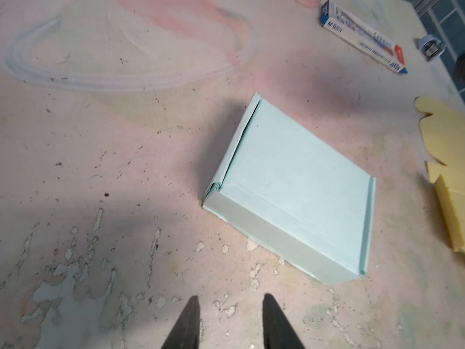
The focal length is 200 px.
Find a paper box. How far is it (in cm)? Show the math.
Location: (292, 194)
Edge pixels: (228, 149), (369, 241)
Apparent span = sqrt((369 - 228)^2 + (241 - 149)^2) = 168 px
True span: about 15.7 cm
Depth = focal length * true span / apparent span = 200 * 15.7 / 168 = 18.7 cm
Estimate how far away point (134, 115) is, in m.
0.19
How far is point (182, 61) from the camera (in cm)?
22.2
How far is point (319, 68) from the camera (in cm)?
30.9
